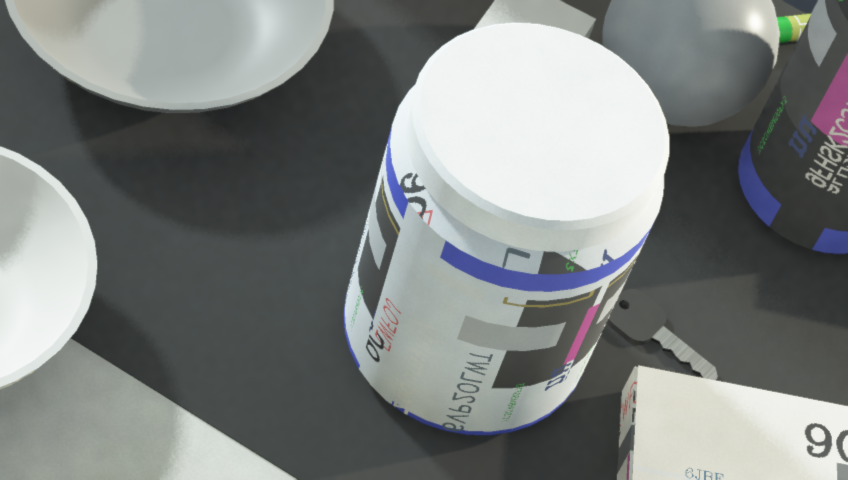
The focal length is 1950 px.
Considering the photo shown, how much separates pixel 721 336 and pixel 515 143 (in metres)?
0.16

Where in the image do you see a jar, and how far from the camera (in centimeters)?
(503, 226), 56.9 centimeters

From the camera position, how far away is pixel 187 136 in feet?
2.34

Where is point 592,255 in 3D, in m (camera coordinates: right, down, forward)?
(0.050, 0.005, 0.583)

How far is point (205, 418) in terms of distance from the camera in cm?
64.8

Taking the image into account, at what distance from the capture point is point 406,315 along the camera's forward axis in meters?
0.62

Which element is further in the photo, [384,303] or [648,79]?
[648,79]

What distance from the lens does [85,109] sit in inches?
28.08

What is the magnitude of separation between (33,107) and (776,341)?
0.28 m

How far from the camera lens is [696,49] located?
2.331 feet

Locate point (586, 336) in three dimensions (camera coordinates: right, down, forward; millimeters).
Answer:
(52, 31, 627)

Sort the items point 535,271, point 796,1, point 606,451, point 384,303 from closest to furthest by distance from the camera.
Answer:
point 535,271 → point 384,303 → point 606,451 → point 796,1

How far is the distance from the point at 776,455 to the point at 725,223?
0.11 m

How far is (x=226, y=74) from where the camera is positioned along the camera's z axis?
0.73 metres

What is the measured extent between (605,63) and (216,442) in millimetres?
178

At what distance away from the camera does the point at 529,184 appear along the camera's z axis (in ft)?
1.88

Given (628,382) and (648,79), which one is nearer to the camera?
(628,382)

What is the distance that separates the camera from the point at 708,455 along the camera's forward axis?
2.146 ft
